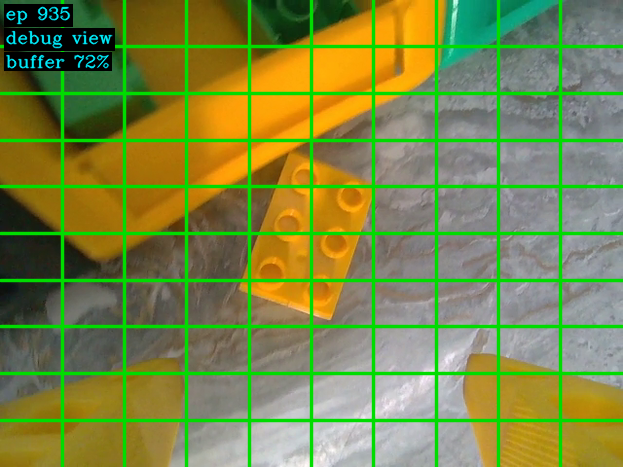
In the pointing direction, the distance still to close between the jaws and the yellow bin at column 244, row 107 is 35 mm.
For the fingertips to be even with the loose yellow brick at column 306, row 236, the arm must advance 42 mm.
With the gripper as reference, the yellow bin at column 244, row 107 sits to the left.
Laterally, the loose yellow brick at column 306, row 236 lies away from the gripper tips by 5 mm left.
